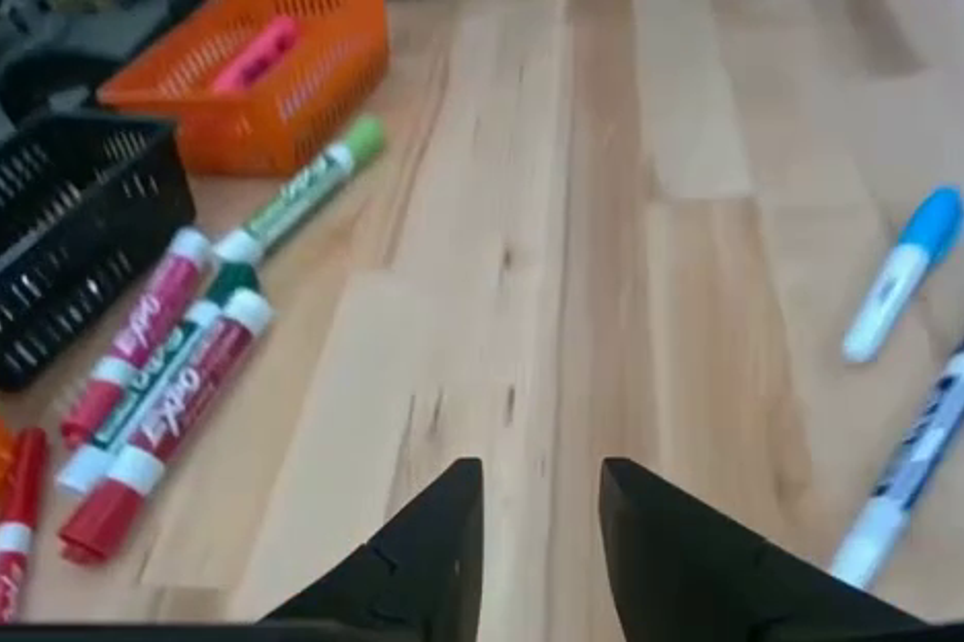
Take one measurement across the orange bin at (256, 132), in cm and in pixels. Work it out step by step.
Real size ~ 14.9 cm
Edges: (101, 87), (371, 87)
Size in the image = 371 - 101 = 270 px
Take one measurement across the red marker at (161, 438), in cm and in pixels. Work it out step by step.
Real size ~ 12.0 cm
Edges: (74, 561), (263, 296)
Size in the image = sqrt((263 - 74)**2 + (561 - 296)**2) = 325 px
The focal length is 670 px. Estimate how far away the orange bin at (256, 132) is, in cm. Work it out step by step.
Depth = focal length * real size / size in the image = 670 * 14.9 / 270 = 37.0 cm
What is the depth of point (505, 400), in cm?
23.7
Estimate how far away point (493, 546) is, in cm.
20.1
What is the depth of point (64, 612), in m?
0.218
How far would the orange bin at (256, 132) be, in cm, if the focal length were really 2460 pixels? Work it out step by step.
Depth = focal length * real size / size in the image = 2460 * 14.9 / 270 = 135.8 cm
